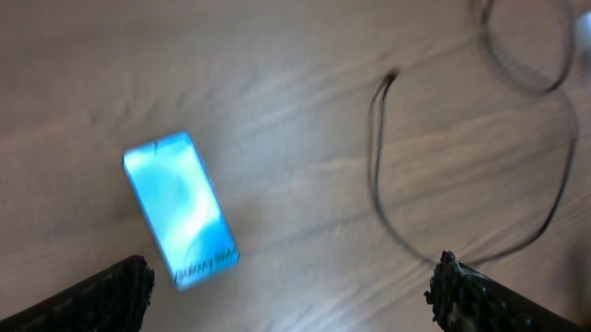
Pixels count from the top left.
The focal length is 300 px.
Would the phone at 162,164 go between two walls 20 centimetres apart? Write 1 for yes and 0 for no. 1
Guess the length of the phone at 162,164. about 15.8 centimetres
